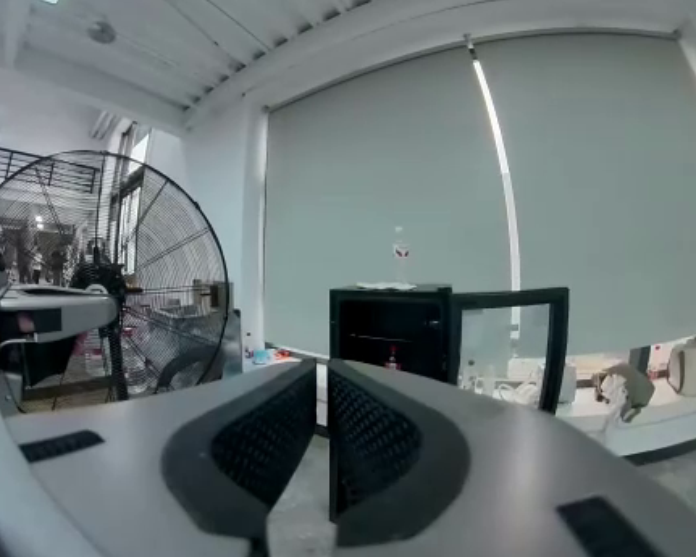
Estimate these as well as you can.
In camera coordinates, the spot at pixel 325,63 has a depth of 132.7 centimeters.
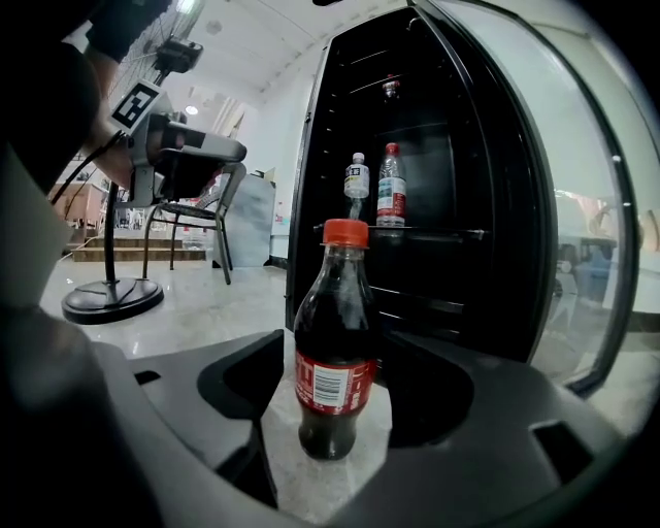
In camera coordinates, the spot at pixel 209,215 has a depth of 66.2 centimeters.
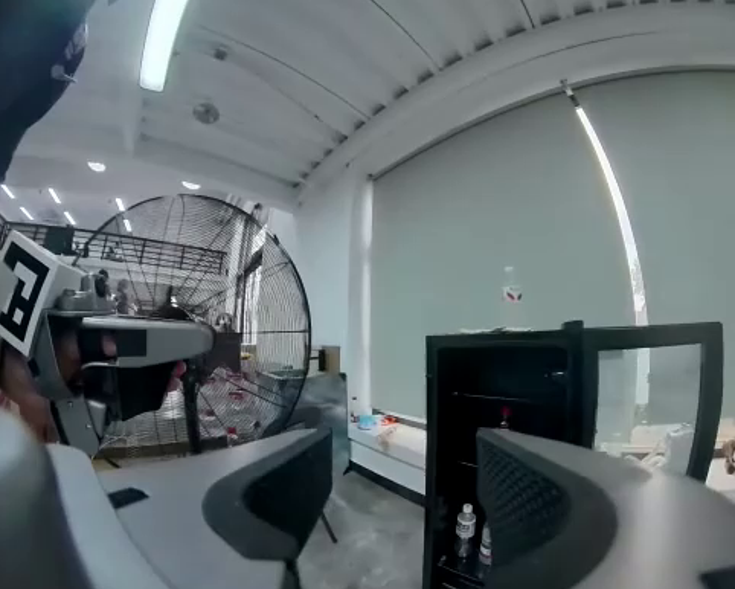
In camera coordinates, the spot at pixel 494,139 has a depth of 119.0 centimeters.
